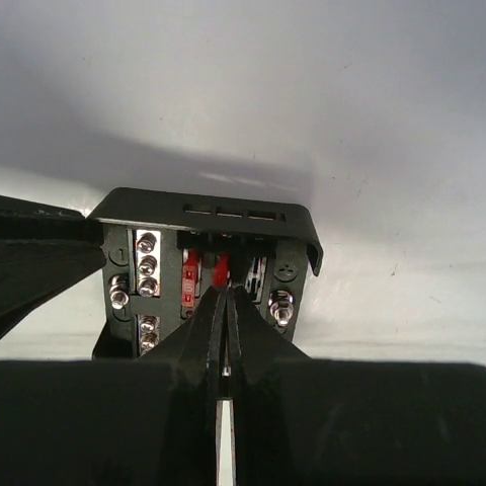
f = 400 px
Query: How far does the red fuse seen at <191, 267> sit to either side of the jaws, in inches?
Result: 0.4 inches left.
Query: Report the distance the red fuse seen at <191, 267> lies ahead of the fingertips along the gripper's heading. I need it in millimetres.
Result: 10 millimetres.
